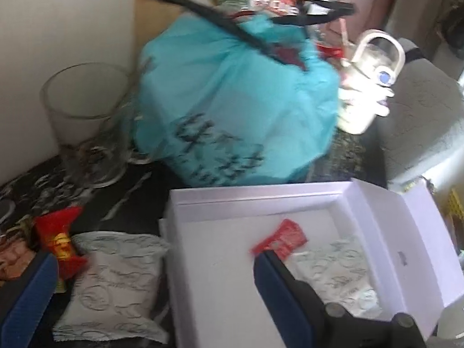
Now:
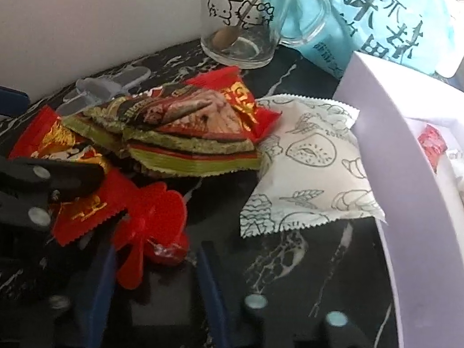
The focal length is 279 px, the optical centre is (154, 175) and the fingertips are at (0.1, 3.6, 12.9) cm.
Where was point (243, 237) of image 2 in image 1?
[55, 341]
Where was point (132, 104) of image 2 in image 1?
out of view
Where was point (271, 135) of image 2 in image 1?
[81, 273]
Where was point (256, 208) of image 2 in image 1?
[61, 327]
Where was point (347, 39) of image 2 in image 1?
[180, 164]
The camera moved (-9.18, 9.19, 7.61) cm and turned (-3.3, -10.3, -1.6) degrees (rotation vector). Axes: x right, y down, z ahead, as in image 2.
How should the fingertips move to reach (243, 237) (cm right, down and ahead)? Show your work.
Match in image 1: (55, 341)
Lens distortion: too large to triangulate
Depth ≈ 14.5 cm
Right of the camera ≈ 4.9 cm
Down from the camera ≈ 3.4 cm
From the fingertips = (right, down, depth) - fingertips = (4.9, 3.4, 14.5) - (0.1, 3.6, 12.9) = (4.8, -0.2, 1.6) cm
If I closed now, would that point be between the fingertips? no
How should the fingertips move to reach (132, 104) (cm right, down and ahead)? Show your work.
Match in image 1: out of view, so can't triangulate
Depth ≈ 14.2 cm
Right of the camera = (x - centre x) · depth / focal length = (132 - 154) · 14.2 / 279 = -1.1 cm
Down from the camera = (y - centre y) · depth / focal length = (104 - 175) · 14.2 / 279 = -3.6 cm
From the fingertips = (right, down, depth) - fingertips = (-1.1, -3.6, 14.2) - (0.1, 3.6, 12.9) = (-1.2, -7.2, 1.3) cm
If I closed now, would that point be between the fingertips? no
